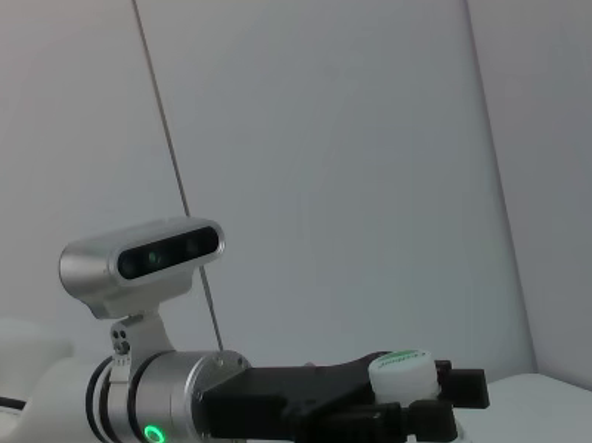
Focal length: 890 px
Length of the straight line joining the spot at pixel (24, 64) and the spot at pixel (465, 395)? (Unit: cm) Approximately 55.3 cm
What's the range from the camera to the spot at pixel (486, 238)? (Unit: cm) Approximately 98.4 cm
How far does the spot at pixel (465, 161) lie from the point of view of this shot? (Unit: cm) Approximately 97.3 cm
